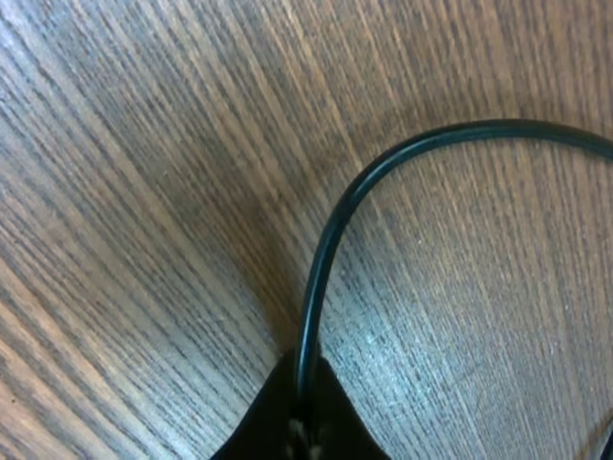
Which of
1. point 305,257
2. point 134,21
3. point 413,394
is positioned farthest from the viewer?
point 413,394

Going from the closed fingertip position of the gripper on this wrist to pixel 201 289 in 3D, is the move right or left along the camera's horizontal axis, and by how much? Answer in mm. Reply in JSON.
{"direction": "left", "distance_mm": 21}

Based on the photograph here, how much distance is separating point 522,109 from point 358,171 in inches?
1.35

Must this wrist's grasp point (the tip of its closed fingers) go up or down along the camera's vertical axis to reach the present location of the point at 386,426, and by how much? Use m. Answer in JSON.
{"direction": "down", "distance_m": 0.018}

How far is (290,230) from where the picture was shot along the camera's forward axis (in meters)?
0.082

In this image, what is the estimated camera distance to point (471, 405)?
0.112 m

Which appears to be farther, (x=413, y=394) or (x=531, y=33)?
(x=413, y=394)

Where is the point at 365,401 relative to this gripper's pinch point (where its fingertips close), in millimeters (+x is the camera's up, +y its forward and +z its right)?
(-10, 10, 16)

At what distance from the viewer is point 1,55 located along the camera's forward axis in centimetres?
6.3

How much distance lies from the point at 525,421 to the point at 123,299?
11.5 centimetres

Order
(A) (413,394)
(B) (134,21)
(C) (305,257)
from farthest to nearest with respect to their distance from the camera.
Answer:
(A) (413,394) → (C) (305,257) → (B) (134,21)

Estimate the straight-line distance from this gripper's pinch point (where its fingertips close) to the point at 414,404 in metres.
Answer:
0.034

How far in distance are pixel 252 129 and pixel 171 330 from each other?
4.6 centimetres

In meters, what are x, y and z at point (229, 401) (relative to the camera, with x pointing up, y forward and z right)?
(-0.041, 0.098, -0.018)

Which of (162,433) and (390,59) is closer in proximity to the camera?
(390,59)

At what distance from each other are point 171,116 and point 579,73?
0.250 feet

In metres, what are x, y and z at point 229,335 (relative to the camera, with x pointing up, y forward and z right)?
(-0.023, 0.090, -0.017)

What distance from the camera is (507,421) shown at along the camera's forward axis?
0.386 ft

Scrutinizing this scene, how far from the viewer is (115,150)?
7.1 cm

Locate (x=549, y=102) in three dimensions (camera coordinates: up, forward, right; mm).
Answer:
(25, 80, 47)

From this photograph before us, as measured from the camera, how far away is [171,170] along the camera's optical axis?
0.242 feet

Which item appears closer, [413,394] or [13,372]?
[13,372]

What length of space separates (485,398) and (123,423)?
9.3 centimetres

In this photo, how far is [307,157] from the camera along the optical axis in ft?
0.252

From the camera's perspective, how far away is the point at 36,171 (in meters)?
0.070

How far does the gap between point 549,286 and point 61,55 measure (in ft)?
0.363

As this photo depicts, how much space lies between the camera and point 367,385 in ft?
0.337
